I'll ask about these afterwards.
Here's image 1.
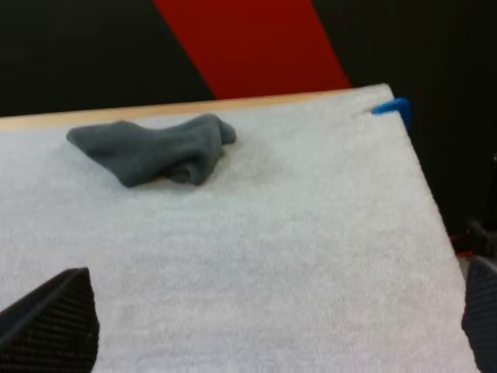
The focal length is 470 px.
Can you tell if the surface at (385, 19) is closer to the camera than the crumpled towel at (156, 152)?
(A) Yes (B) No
B
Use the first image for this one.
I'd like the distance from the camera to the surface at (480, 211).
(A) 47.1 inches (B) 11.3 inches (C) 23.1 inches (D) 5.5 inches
A
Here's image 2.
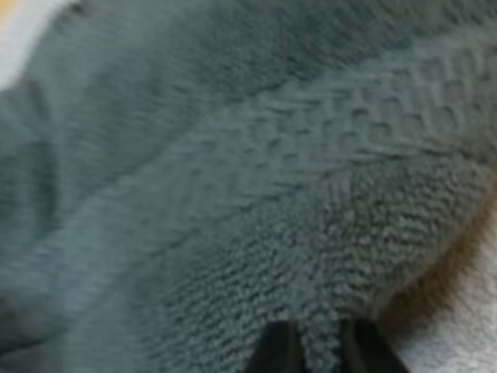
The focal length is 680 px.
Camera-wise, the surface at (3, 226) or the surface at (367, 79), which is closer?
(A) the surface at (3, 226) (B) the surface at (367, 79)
B
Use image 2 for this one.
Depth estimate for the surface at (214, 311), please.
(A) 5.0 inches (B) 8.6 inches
A
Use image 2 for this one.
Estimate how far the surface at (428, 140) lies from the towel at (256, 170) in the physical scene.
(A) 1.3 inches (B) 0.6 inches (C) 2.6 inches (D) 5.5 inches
A
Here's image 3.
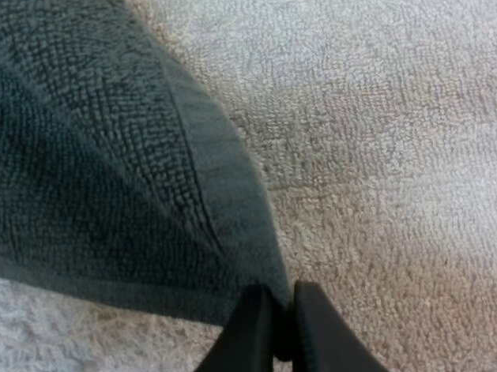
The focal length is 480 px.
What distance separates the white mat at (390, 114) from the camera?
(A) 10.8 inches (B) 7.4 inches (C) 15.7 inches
B
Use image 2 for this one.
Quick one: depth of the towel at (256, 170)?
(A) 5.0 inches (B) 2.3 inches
A
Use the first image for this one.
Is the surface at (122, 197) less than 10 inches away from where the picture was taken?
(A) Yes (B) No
B
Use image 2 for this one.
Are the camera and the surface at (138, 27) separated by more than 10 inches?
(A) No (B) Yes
A
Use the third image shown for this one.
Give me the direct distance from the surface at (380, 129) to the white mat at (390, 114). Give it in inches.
0.3 inches.
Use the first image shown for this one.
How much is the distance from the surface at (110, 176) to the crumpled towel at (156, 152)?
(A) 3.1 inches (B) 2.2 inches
A
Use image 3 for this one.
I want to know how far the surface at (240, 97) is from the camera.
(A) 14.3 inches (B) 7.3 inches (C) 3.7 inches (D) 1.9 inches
B
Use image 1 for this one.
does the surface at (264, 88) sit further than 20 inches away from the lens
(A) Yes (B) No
A
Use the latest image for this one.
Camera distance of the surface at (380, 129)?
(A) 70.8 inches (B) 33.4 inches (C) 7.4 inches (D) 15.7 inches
C
